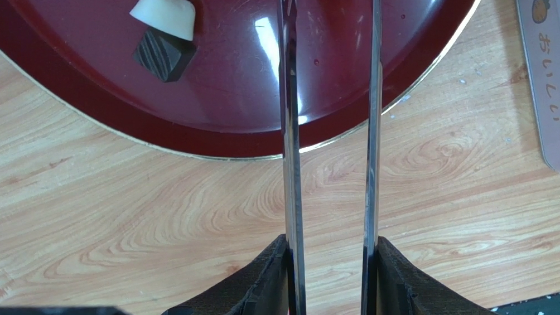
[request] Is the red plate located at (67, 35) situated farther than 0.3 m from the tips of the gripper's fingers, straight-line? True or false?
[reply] False
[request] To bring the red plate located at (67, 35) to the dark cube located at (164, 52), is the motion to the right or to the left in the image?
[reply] right
